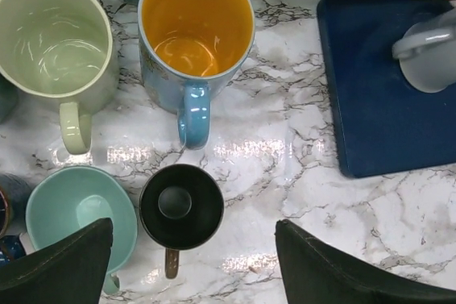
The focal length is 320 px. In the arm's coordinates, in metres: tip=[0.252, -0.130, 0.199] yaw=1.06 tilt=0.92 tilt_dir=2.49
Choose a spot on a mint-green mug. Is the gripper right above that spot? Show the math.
Mint-green mug: pixel (78, 195)
Going straight down, the gripper lands at: (168, 211)
Offset right in the image: about -0.085 m
Offset up in the image: about 0.015 m
Image right, in the arm's axes = (cos(yaw), sin(yaw)) = (cos(1.06), sin(1.06)) = (0.489, 0.872)
Image up, in the arm's axes = (-sin(yaw), cos(yaw)) = (-0.872, 0.489)
Move = offset right * image right + offset up * image up = -0.085 * (0.489, 0.872) + 0.015 * (-0.872, 0.489) = (-0.055, -0.067) m
Target = tip + move = (0.252, -0.130) + (-0.055, -0.067) = (0.197, -0.197) m
Length of the move = sqrt((-0.055)^2 + (-0.067)^2) = 0.087 m
Lined up (within 0.02 m)? 0.087 >= 0.02, so no
